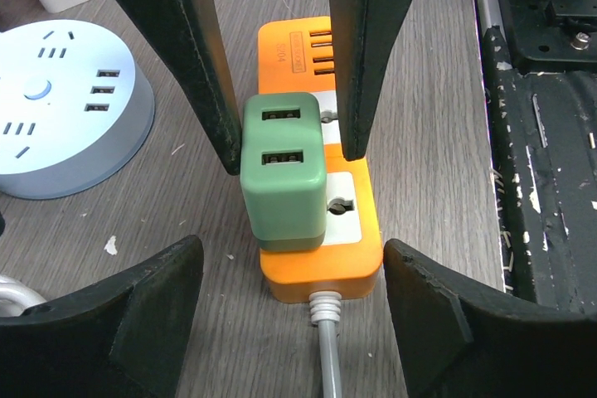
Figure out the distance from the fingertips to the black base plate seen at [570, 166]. 15.3 cm
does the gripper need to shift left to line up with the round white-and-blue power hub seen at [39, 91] Yes
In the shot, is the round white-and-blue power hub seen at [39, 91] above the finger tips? Yes
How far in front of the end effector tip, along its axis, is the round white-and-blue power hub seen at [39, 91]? 8.6 cm
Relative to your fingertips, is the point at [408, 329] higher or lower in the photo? Lower
